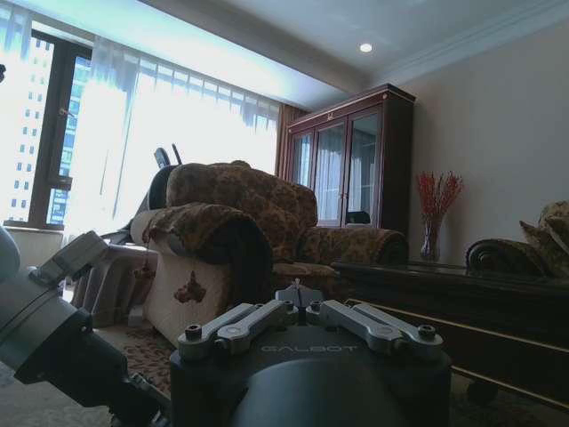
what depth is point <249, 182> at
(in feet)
The camera is 6.7 feet from point <249, 182>.
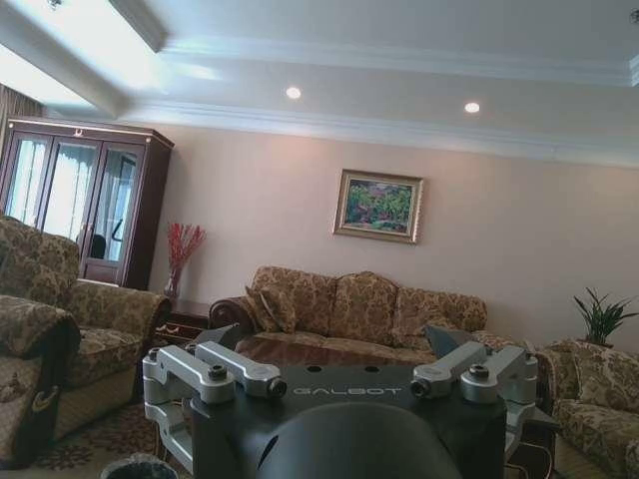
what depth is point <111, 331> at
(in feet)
The camera is 7.3 feet from point <111, 331>.
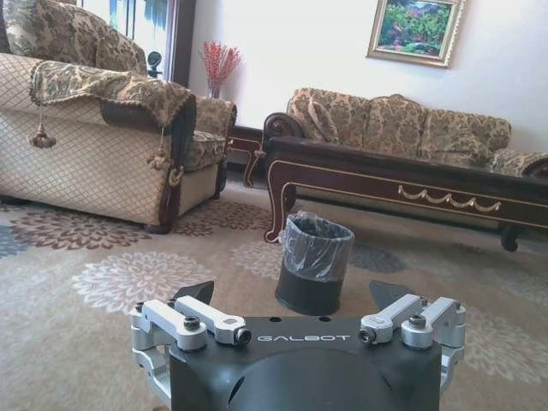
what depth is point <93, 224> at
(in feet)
The camera is 5.0 feet from point <93, 224>.
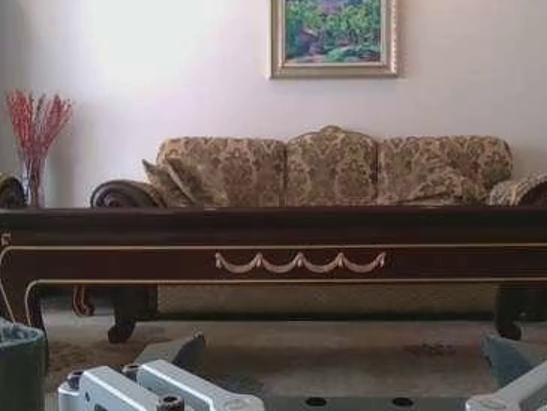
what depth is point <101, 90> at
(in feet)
The camera is 12.6 feet from point <101, 90>.
